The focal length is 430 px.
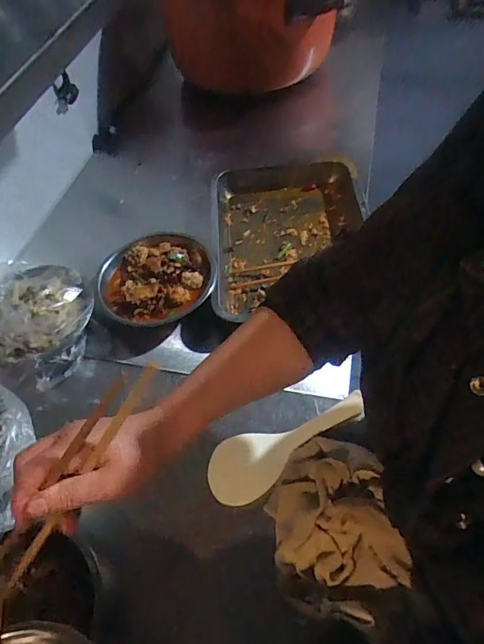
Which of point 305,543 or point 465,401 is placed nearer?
point 465,401

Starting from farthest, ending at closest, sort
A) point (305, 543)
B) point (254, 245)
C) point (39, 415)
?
point (254, 245) > point (39, 415) > point (305, 543)

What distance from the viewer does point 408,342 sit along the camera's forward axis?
12.05 inches

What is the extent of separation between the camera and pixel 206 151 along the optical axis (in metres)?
1.15

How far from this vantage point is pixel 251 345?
41.0cm

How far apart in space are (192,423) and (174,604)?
25.7 centimetres

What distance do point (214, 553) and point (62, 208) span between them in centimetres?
89.7

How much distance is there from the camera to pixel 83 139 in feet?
3.38

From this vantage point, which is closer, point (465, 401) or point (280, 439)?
point (465, 401)

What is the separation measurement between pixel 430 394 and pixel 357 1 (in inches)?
83.99

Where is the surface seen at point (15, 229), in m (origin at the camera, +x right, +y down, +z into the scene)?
(-0.444, -0.182, 0.840)

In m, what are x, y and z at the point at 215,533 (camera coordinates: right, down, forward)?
(-0.032, 0.258, 0.523)

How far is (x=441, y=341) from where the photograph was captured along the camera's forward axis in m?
0.27

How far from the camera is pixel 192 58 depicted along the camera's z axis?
1.19m

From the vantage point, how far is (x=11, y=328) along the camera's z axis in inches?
24.36

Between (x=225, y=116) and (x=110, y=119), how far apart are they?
485 millimetres

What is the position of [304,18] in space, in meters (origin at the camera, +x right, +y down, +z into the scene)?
(0.175, -0.842, 1.190)

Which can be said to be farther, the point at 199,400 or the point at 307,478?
the point at 307,478

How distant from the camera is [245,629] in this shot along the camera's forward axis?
0.46 meters

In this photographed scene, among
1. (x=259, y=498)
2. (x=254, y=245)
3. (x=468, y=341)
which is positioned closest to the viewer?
(x=468, y=341)

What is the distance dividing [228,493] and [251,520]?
0.04 m

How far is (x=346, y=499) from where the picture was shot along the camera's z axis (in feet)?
1.54

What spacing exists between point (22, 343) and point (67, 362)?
68 mm
